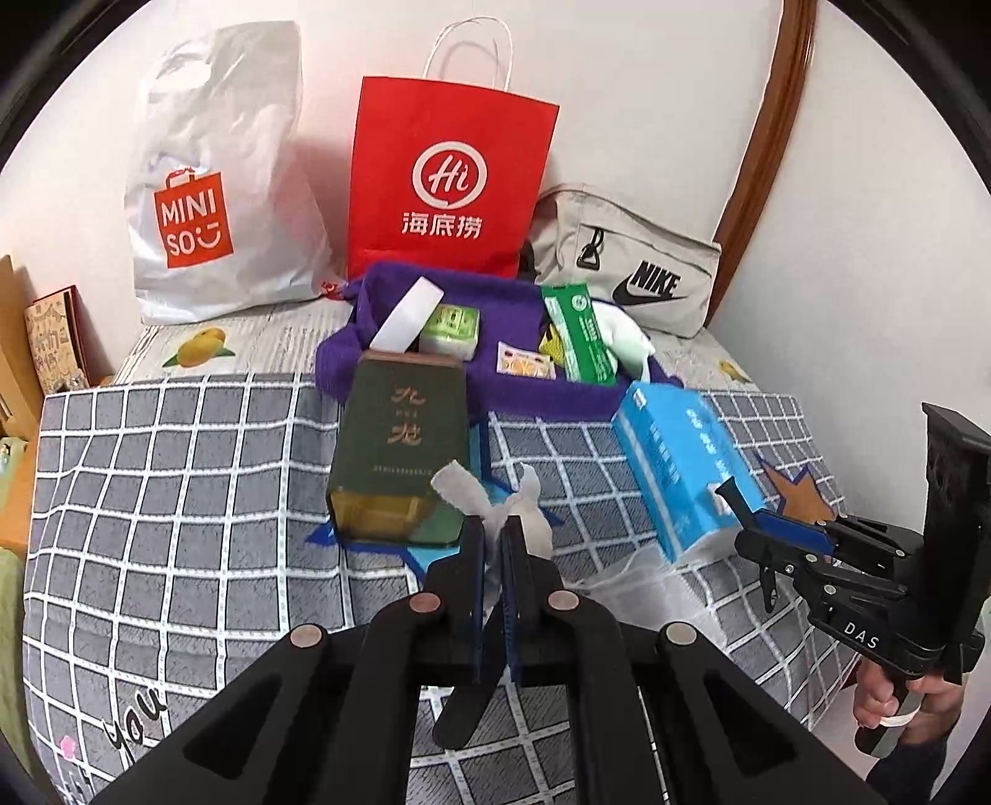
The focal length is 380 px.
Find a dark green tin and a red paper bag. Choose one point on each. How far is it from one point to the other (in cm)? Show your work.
Dark green tin: at (399, 449), depth ≈ 20.6 cm
Red paper bag: at (449, 186), depth ≈ 37.4 cm
Difference in the image plane ≈ 29.3 cm
Depth difference = 37.4 - 20.6 = 16.8 cm
Distance = √(difference in the image plane² + depth difference²) = √(29.3² + 16.8²) = 33.8 cm
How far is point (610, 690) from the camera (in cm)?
4.9
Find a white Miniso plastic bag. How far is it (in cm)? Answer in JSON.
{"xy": [217, 186], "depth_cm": 22.4}
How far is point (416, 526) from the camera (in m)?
0.21
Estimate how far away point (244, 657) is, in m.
0.15
